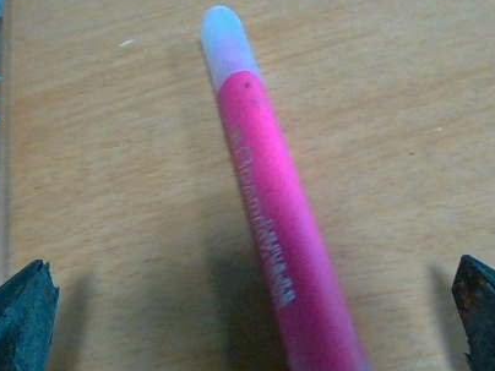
The approach depth from the fingertips to the pink marker is about 17 millimeters.
Relative to the gripper, the pink marker is on the right.
